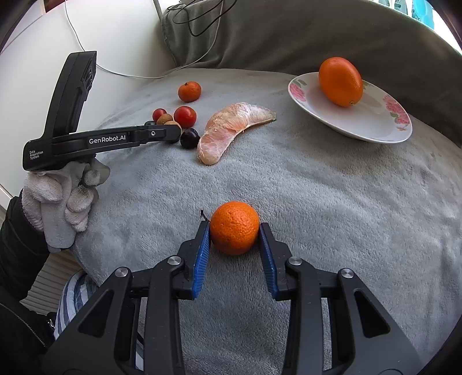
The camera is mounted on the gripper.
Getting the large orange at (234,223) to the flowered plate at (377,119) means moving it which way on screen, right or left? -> Right
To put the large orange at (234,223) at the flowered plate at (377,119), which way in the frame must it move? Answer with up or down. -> Up
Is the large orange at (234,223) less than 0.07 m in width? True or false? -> True
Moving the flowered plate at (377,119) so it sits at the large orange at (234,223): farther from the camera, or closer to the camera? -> Closer
